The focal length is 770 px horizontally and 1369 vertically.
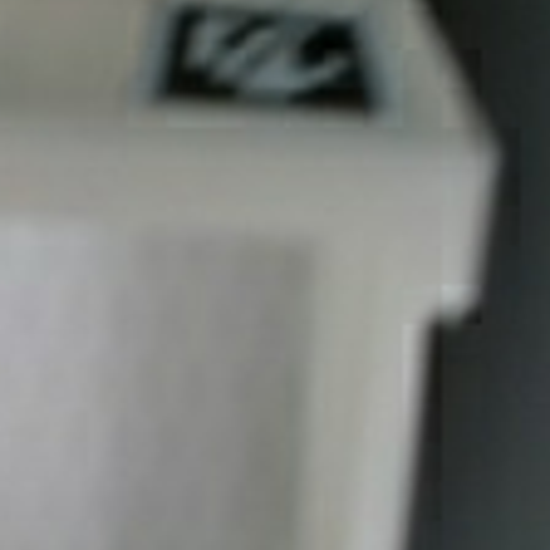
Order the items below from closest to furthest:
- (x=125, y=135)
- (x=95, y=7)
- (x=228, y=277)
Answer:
(x=125, y=135), (x=95, y=7), (x=228, y=277)

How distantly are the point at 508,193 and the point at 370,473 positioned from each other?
50 mm

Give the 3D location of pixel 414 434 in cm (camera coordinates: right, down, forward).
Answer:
(2.1, 1.4, 11.7)

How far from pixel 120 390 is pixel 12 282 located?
0.017m

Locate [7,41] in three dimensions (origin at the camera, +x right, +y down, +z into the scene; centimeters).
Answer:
(-2.5, -1.2, 7.4)

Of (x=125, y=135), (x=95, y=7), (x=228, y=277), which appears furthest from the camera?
(x=228, y=277)

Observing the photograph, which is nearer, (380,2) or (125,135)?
(125,135)

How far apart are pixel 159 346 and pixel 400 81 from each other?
0.162 ft

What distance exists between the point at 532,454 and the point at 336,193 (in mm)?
68

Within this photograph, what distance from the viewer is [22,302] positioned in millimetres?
110

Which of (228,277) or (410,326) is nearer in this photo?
(410,326)

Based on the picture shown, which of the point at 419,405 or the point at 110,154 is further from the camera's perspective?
the point at 419,405

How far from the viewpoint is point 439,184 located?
0.063m

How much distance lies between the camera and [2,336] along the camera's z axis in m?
0.111

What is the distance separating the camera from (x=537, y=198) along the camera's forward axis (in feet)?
0.359

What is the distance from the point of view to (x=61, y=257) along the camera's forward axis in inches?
4.28

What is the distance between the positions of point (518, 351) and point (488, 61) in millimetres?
26

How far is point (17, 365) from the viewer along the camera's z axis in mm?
112

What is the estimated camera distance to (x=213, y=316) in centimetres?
11.2

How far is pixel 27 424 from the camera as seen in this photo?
114mm

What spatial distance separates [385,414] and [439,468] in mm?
54

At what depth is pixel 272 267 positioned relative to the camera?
0.110 m

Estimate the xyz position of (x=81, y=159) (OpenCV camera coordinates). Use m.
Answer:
(-0.015, -0.005, 0.062)
